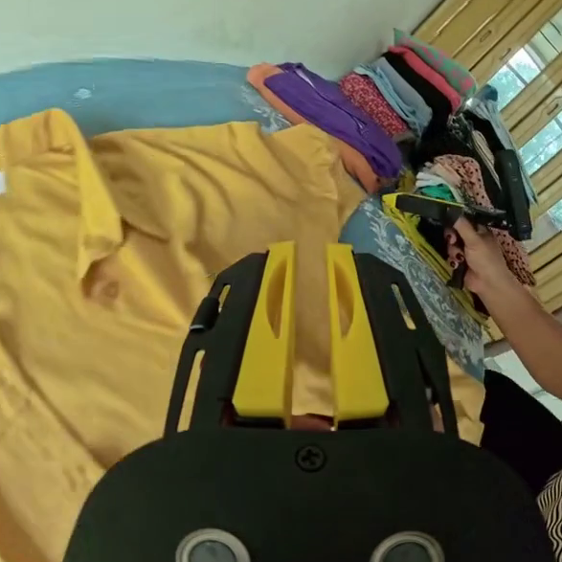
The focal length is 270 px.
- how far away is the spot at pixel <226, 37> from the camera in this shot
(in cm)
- Approx. 47.6 centimetres
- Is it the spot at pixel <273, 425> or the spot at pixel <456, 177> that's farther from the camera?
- The spot at pixel <456, 177>
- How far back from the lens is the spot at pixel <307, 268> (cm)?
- Approx. 33.8 centimetres
